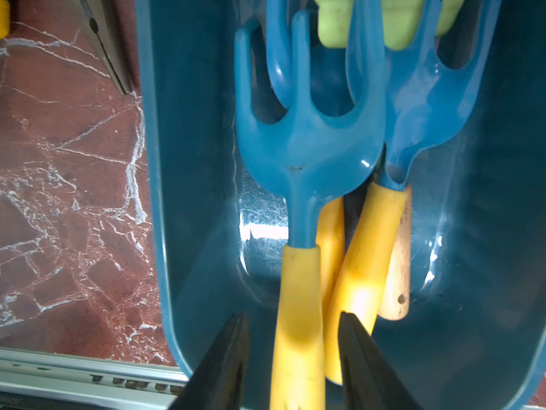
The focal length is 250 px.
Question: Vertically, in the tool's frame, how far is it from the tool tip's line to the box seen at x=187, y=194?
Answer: Up 2.8 cm

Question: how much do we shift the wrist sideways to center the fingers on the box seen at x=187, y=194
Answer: Left 5.1 cm

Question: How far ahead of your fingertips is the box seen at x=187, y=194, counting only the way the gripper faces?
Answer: 4.4 cm

